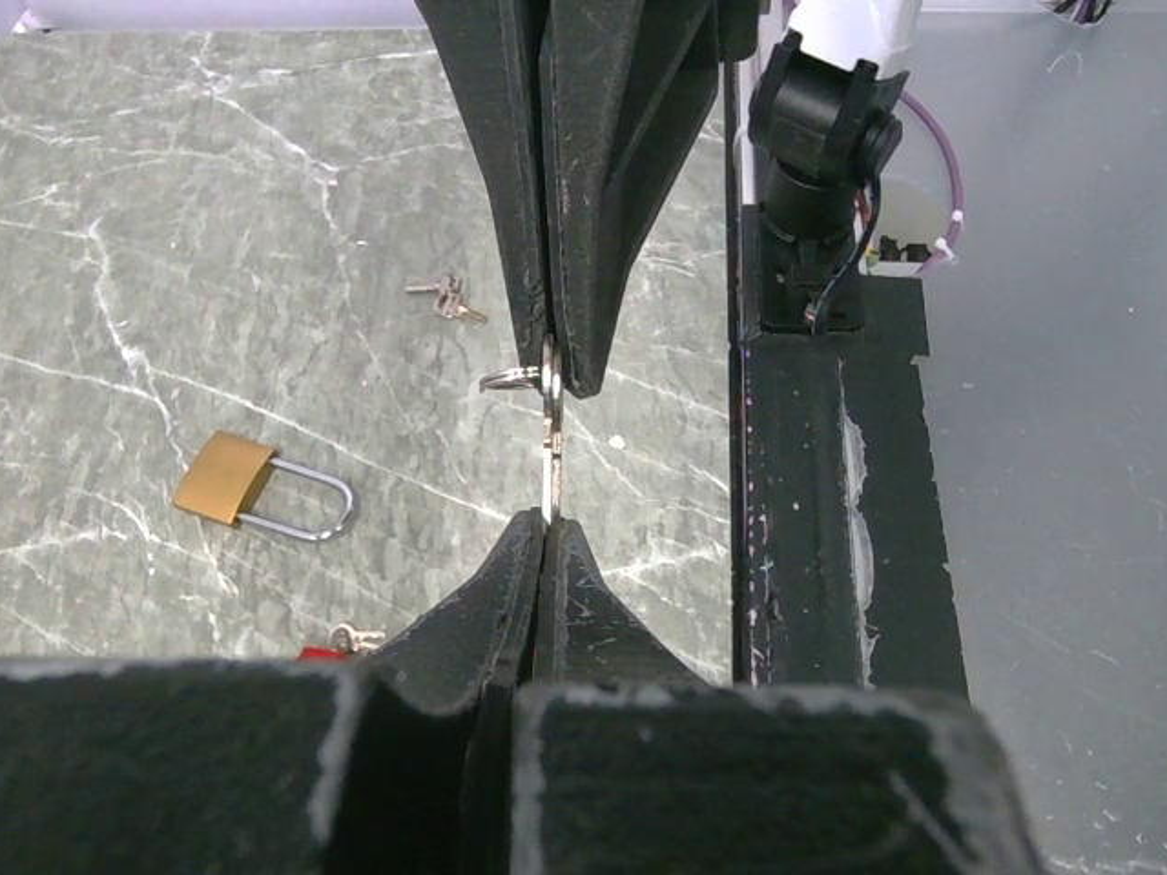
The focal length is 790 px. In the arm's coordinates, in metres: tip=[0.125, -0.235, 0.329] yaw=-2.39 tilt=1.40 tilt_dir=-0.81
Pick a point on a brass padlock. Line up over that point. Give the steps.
Brass padlock: at (225, 482)
Going straight down, the gripper lands at: (620, 763)
Offset right in the image ≈ -0.250 m
Offset up in the image ≈ 0.166 m
Image right, in the arm's axes = (cos(yaw), sin(yaw)) = (cos(-2.39), sin(-2.39)) = (-0.731, -0.683)
Image up, in the arm's axes = (-sin(yaw), cos(yaw)) = (0.683, -0.731)
Move = offset right × image right + offset up × image up = -0.250 × (-0.731, -0.683) + 0.166 × (0.683, -0.731) = (0.296, 0.049) m
Target = tip + move = (0.125, -0.235) + (0.296, 0.049) = (0.421, -0.186) m
Length of the move = √(0.296² + 0.049²) = 0.300 m
Lined up before the move (within 0.02 m)? 0.300 ≥ 0.02, so no
